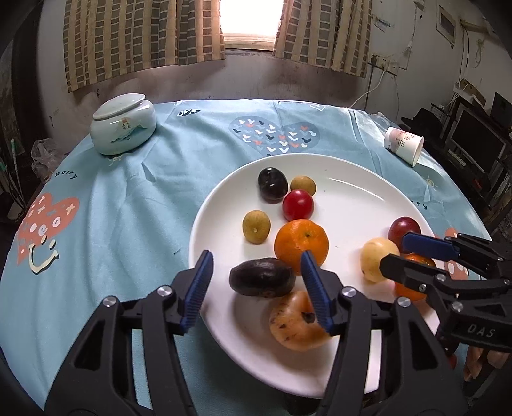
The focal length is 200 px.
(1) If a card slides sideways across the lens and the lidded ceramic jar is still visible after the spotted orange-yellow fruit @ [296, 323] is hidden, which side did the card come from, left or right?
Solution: Right.
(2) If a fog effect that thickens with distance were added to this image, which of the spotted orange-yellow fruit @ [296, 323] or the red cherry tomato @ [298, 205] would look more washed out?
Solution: The red cherry tomato.
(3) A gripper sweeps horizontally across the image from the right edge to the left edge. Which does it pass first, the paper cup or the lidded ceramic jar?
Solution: The paper cup.
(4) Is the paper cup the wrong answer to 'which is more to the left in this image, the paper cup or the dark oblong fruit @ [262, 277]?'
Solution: Yes.
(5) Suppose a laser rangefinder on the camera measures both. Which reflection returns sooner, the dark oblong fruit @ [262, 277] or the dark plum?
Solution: The dark oblong fruit.
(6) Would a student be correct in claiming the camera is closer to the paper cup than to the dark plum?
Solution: No.
